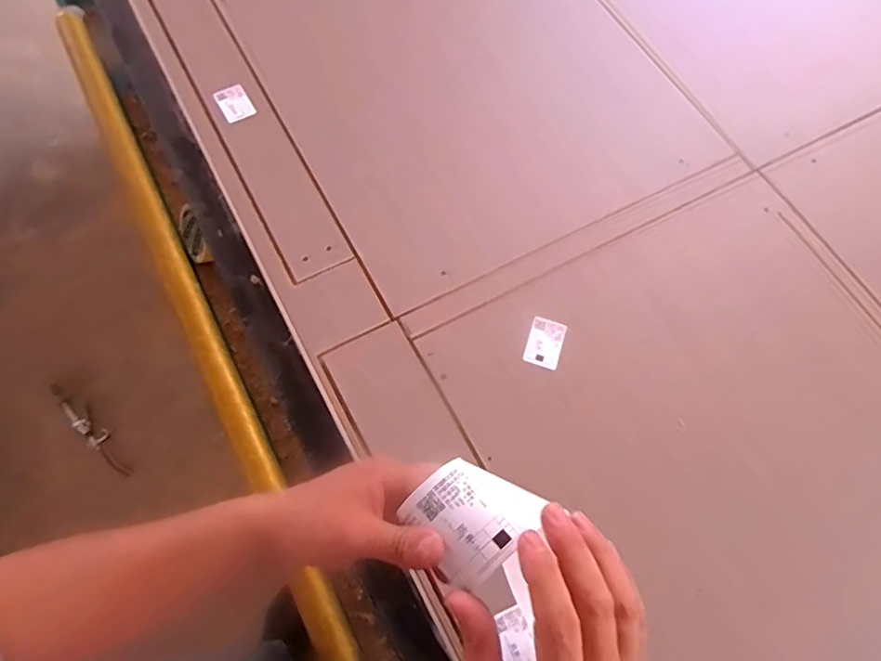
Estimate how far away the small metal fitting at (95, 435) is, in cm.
150.2
